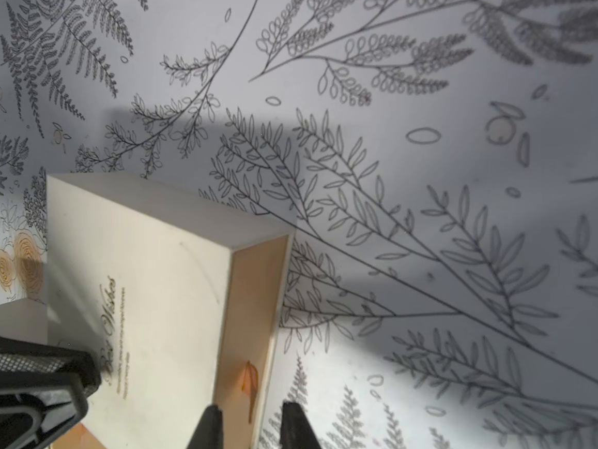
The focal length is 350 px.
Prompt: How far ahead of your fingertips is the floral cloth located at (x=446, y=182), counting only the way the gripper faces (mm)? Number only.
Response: 24

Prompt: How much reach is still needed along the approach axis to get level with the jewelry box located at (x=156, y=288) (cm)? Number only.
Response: 2.5

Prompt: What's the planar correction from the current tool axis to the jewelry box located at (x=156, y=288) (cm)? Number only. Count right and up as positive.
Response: (-2.9, 2.4)

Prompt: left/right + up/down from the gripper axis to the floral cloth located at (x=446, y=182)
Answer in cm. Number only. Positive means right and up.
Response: (5.1, 5.6)

